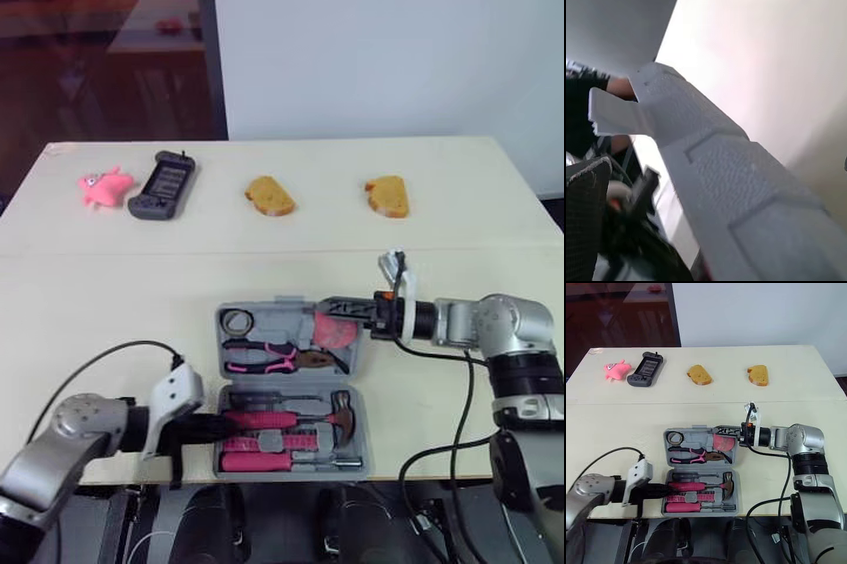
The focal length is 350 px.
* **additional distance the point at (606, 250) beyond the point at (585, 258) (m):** 0.210
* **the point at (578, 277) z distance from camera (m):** 0.074
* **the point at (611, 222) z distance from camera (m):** 0.287
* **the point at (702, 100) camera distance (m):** 0.153
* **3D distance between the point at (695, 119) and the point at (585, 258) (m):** 0.073
